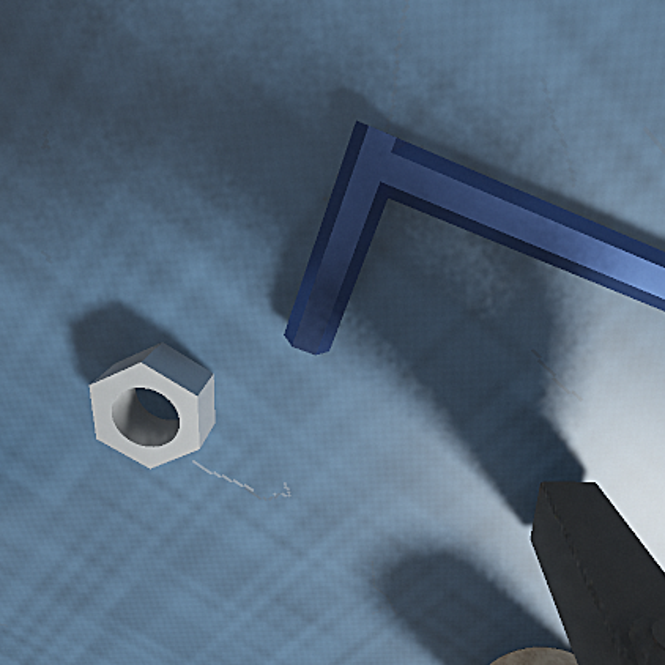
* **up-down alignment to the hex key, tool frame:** up 5 centimeters
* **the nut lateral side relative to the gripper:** left
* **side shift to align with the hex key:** right 5 centimeters
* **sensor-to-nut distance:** 9 centimeters
